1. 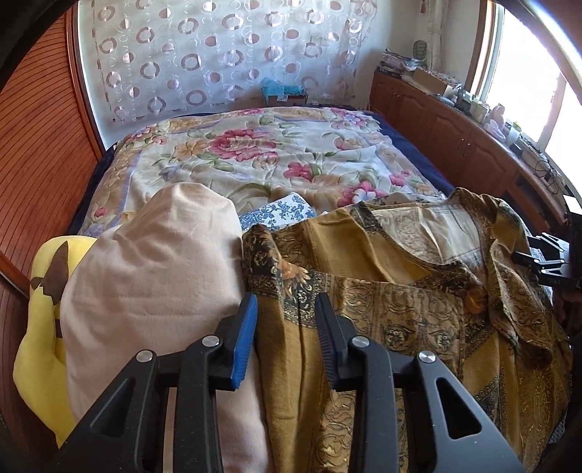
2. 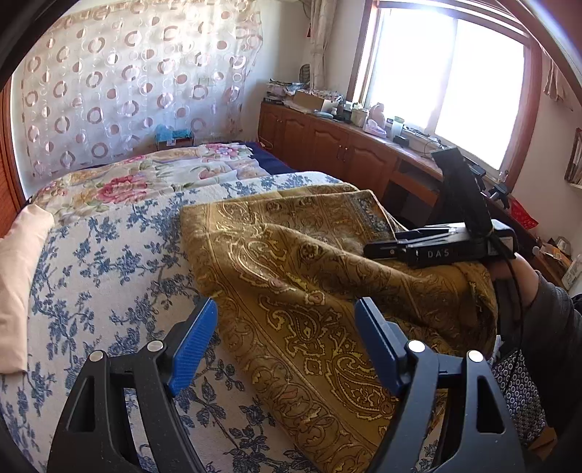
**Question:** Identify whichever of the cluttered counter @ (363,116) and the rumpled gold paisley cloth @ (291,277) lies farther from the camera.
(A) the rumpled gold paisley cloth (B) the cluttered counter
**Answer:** (B)

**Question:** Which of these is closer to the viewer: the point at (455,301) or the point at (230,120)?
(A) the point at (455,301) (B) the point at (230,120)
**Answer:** (A)

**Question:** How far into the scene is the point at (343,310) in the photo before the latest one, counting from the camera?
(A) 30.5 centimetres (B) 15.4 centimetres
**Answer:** (B)

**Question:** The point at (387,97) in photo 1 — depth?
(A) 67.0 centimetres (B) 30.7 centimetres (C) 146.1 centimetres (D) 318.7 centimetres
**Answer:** (C)

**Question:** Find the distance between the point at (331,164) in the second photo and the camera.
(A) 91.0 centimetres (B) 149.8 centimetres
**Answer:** (B)

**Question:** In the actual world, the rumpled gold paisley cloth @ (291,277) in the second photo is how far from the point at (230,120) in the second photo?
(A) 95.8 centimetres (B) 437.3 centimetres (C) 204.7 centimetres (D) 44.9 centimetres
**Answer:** (C)

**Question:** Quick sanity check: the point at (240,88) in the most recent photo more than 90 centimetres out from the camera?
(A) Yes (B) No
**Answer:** (A)

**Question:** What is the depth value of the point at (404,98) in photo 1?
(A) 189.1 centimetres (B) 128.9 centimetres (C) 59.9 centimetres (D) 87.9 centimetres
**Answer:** (B)

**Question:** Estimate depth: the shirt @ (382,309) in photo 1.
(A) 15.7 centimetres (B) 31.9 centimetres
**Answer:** (A)

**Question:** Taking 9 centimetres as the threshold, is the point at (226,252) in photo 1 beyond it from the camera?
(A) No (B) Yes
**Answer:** (B)

